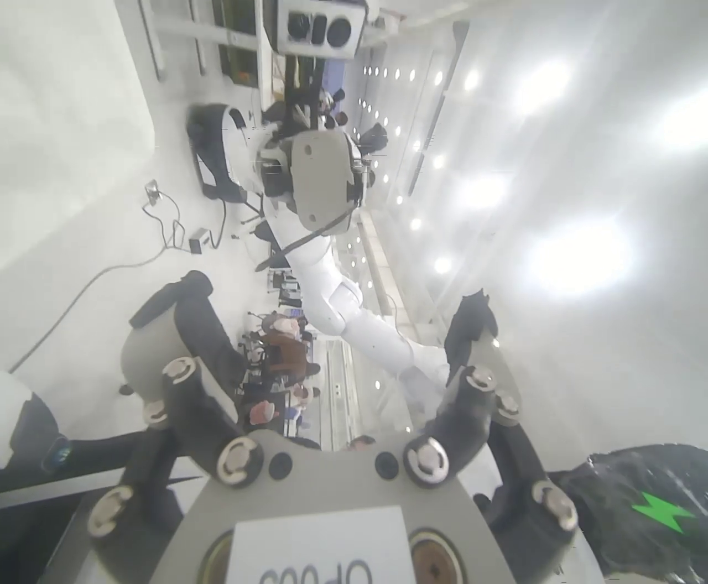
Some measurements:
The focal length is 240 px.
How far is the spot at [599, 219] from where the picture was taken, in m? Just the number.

3.04

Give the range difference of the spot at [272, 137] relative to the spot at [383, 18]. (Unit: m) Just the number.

-4.69

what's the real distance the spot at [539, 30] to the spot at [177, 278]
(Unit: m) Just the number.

5.69

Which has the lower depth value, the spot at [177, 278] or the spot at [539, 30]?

spot at [177, 278]

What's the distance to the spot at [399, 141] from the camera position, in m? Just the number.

6.06

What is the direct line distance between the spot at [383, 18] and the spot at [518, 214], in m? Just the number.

4.77

